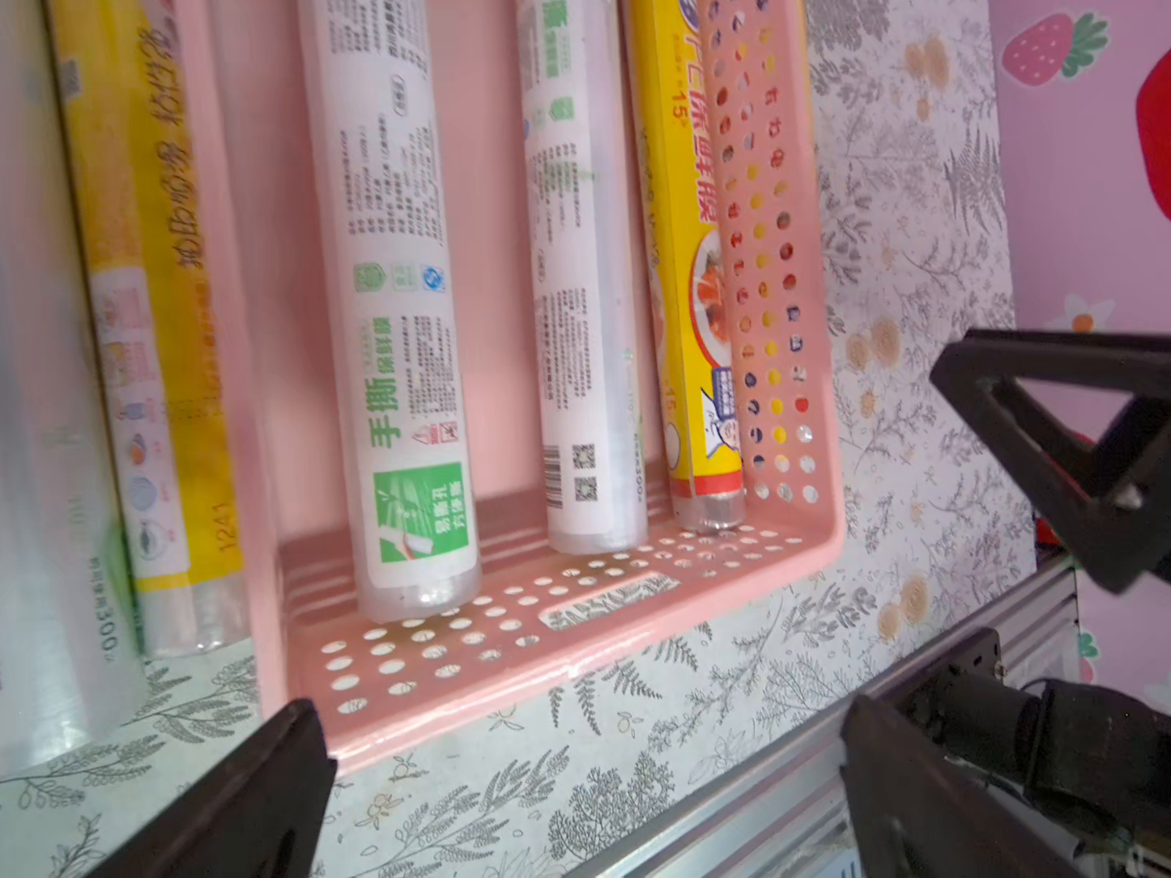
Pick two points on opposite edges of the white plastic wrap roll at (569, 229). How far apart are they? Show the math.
Real size ≈ 4.6 cm
Edges: (532, 231), (630, 226)
Size in pixels = sqrt((630 - 532)^2 + (231 - 226)^2) = 98 px
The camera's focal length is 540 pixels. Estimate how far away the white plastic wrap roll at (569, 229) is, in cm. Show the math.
Distance from the camera = focal length * real size / size in pixels = 540 * 4.6 / 98 = 25.3 cm
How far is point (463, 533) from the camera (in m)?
0.212
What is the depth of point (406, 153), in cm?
20.4
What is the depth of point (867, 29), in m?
0.432
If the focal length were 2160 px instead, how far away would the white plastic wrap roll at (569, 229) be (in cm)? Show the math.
Distance from the camera = focal length * real size / size in pixels = 2160 * 4.6 / 98 = 101.4 cm
